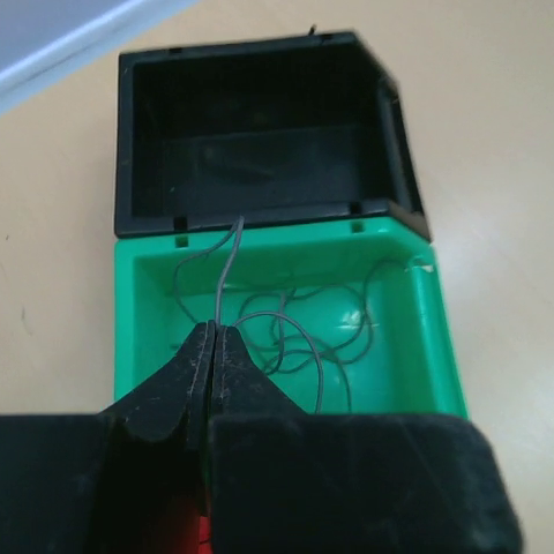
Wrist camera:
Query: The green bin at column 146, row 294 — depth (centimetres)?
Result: 24.1
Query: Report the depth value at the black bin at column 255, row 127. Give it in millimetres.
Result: 325
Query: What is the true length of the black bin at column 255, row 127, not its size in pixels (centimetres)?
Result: 17.7
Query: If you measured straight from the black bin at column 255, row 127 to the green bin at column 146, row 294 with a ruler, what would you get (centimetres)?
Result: 15.8
